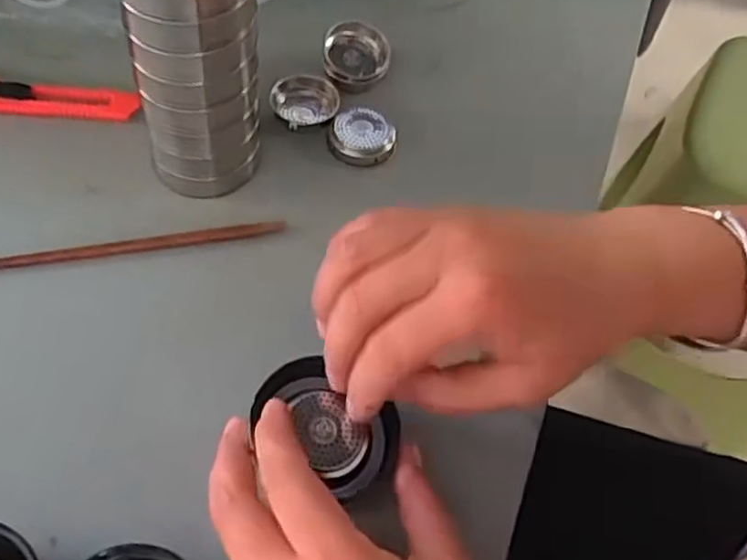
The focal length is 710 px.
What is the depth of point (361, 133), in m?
0.454
